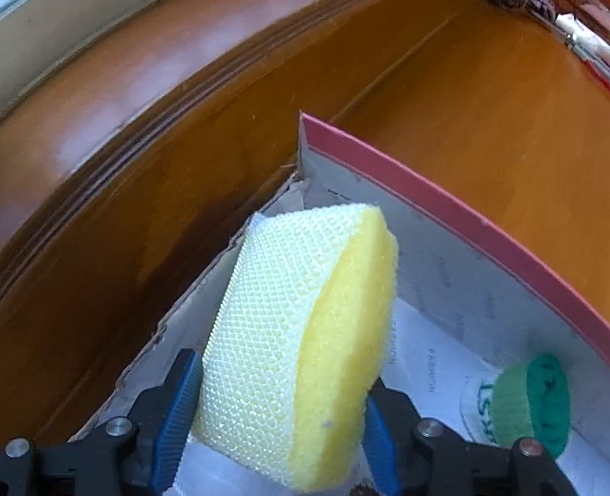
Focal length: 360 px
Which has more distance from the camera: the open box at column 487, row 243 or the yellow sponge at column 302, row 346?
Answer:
the open box
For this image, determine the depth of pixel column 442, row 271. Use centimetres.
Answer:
13.9cm
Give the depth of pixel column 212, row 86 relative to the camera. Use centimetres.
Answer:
13.3cm
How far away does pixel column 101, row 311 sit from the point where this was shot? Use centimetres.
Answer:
14.3cm
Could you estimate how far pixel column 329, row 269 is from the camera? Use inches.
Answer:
3.7in
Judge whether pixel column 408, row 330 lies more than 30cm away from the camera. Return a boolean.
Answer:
false
